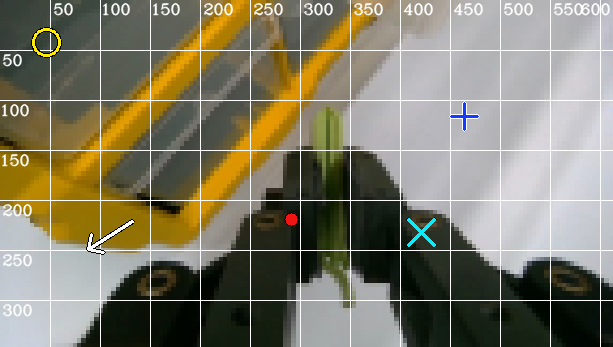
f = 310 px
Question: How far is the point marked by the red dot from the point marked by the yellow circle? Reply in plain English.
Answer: Around 9.2 cm, point to point.

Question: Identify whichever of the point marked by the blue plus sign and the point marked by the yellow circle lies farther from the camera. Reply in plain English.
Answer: The more distant is the point marked by the blue plus sign.

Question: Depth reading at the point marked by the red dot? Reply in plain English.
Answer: The camera is 7.7 cm from the point marked by the red dot.

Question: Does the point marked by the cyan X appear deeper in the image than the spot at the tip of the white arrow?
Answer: Nope.

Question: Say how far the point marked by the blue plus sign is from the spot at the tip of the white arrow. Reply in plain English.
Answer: roughly 29.8 cm

